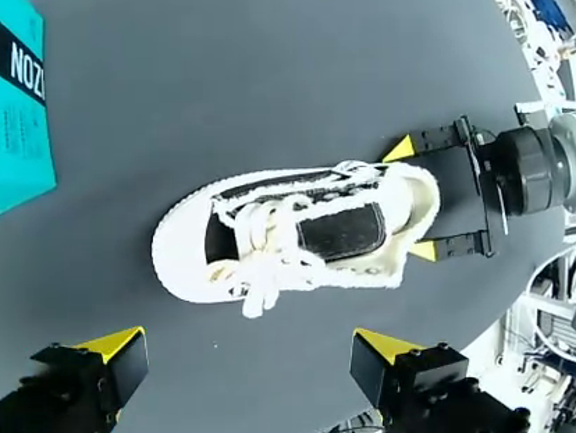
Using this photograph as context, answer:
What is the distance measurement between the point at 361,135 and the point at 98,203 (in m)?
0.266

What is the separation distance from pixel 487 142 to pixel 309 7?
24.0cm

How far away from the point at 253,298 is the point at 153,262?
0.110 meters

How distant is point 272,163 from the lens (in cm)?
26.8

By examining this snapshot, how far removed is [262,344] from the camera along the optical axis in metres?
0.268

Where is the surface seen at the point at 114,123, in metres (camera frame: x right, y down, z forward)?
(-0.158, -0.090, 0.230)

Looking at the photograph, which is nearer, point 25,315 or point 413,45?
point 25,315

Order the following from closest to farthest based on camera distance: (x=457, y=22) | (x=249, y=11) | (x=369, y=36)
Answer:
(x=249, y=11)
(x=369, y=36)
(x=457, y=22)

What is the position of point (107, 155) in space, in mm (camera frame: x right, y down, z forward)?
(-163, -59, 229)

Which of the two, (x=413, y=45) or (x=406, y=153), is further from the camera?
(x=413, y=45)

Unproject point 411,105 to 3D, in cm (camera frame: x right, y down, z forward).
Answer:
(14.8, -13.1, 31.0)

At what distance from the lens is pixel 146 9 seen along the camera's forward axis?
0.233 m

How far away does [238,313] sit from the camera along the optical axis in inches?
10.32

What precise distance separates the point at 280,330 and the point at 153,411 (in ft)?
0.549

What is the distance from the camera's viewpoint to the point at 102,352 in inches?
2.83

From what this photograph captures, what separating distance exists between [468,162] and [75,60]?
1.576ft

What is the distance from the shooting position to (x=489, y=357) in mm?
1446

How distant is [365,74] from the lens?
29.5cm

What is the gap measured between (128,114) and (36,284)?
19.5 cm

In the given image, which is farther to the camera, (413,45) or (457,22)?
(457,22)

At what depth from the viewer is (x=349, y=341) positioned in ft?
0.962

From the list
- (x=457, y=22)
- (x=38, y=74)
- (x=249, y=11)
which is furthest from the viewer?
(x=457, y=22)

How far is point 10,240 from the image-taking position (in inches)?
7.85
